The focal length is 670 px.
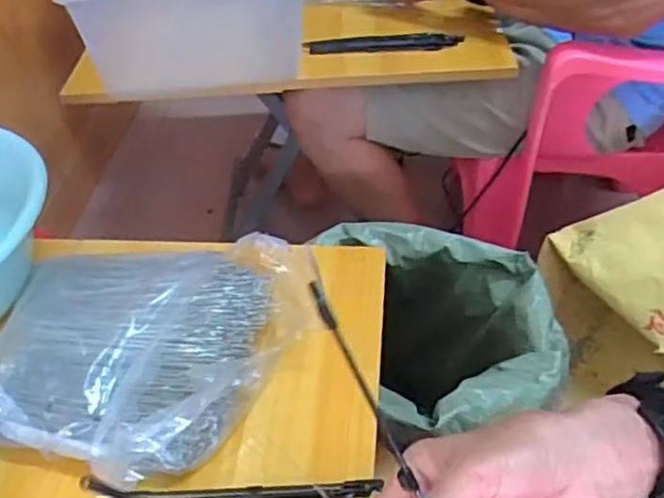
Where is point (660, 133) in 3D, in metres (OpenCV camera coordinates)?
(0.493, -0.174, 1.040)

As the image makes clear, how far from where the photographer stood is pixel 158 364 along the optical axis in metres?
0.506

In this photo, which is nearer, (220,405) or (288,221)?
(220,405)

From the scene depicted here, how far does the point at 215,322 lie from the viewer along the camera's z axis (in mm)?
530

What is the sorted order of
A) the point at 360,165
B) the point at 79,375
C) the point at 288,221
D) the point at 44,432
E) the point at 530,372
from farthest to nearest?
the point at 288,221 → the point at 360,165 → the point at 530,372 → the point at 79,375 → the point at 44,432

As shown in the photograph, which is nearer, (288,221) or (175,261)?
(175,261)

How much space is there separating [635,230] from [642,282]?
0.237 ft

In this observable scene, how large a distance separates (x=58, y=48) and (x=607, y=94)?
1.033m

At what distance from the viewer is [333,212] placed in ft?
4.687

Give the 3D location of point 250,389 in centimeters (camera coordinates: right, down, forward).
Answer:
(-5.9, 10.1, 47.8)

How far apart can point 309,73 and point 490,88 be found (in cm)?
23.8

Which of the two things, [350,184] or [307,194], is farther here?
[307,194]

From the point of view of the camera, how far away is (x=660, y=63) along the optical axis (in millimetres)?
858

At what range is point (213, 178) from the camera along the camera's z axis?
5.474ft

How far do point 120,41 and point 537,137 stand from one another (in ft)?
1.892

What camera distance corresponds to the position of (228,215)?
1452 millimetres

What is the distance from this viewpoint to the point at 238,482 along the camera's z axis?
47.7 cm

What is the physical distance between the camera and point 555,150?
3.294 feet

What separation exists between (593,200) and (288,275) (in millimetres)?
1048

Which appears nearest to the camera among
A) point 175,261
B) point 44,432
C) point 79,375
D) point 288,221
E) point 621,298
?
point 44,432

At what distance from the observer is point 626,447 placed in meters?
0.315

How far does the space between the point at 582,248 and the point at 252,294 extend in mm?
494

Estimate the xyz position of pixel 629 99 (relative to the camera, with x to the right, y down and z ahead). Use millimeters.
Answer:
(409, -206, 953)
